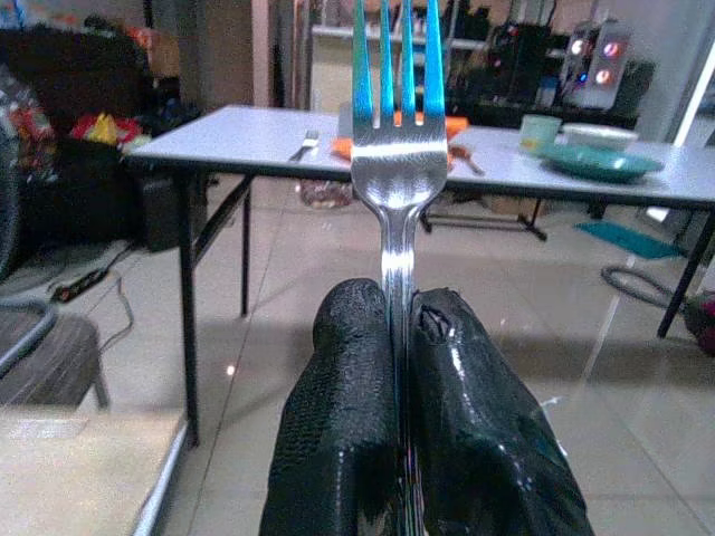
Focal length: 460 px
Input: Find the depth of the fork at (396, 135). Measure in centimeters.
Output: Depth: 12 cm.
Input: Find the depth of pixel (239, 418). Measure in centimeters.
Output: Depth: 107 cm.
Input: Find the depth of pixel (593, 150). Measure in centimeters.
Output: Depth: 93 cm.
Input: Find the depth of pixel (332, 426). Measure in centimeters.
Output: Depth: 6 cm.
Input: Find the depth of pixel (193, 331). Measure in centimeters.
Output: Depth: 89 cm.
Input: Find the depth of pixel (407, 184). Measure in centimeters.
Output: Depth: 11 cm.
